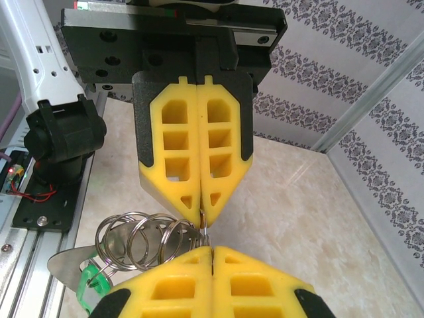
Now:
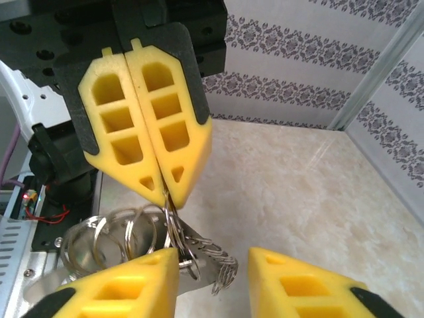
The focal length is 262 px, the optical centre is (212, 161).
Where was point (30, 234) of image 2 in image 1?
[11, 209]
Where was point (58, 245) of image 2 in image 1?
[41, 224]
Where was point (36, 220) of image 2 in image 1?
[20, 196]
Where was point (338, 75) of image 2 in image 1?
[328, 101]
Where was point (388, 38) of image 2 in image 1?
[376, 75]
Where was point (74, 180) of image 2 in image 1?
[67, 161]
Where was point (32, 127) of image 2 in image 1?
[38, 102]
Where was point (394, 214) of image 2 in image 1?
[362, 237]
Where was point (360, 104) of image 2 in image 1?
[343, 131]
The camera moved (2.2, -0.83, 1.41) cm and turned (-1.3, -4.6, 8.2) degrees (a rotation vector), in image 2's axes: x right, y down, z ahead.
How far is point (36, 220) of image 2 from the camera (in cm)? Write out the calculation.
Match in image 1: (20, 196)
Lens distortion: small
Corrected for the turn = (20, 196) rotated by (1.3, 4.6, -8.2) degrees = (57, 212)
Disparity in x = 57 - 36 = 21 px
Pixels from centre = 57 - 212 = -155 px
Depth = (focal length · move right - pixels from centre · move ahead) / disparity = (262 · 2.2 - (-155) · 1.41) / 21 = (576.4 - (-218.55)) / 21 = 794.95 / 21 = 37.9 cm
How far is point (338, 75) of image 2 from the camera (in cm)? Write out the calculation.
Match in image 1: (328, 101)
Lens distortion: small
Corrected for the turn = (328, 101) rotated by (1.3, 4.6, -8.2) degrees = (344, 74)
Disparity in x = 344 - 338 = 6 px, too small to triangulate
Depth by eye ≈ 75.4 cm
